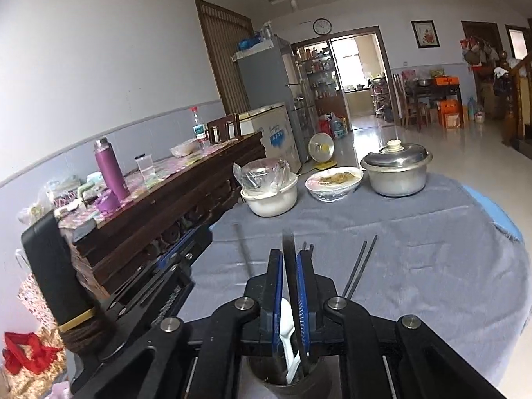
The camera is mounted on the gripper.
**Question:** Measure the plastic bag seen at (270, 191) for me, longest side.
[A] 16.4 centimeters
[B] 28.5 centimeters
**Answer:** A

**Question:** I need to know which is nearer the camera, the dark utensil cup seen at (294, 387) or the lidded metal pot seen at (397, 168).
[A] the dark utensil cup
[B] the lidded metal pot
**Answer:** A

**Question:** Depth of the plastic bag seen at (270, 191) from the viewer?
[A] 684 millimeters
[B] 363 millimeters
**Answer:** A

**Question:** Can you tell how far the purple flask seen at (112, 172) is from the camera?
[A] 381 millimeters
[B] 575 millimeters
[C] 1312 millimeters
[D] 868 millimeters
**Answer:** B

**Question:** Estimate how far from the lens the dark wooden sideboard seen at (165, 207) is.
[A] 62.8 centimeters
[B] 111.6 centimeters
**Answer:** A

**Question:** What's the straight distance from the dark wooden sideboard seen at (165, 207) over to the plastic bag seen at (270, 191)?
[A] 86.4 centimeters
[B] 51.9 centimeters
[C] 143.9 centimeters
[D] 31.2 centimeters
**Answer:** D

